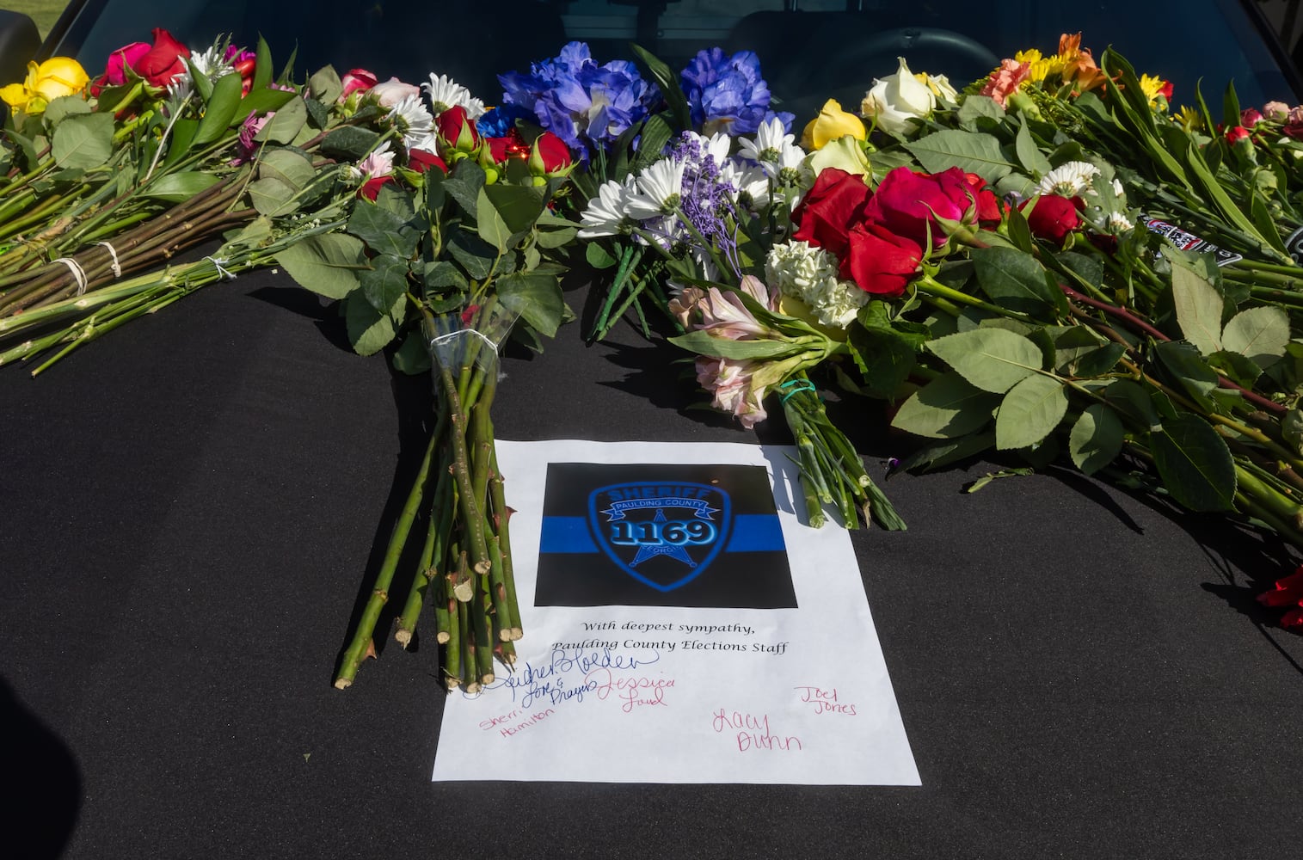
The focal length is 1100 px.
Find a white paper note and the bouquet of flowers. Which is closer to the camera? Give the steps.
White paper note: at (665, 648), depth ≈ 55.7 cm
Bouquet of flowers: at (448, 325), depth ≈ 68.9 cm
Compare the depths: 55.7 < 68.9
Answer: white paper note
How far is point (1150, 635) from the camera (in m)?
0.570
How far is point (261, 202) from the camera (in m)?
0.790
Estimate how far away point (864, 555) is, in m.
0.609
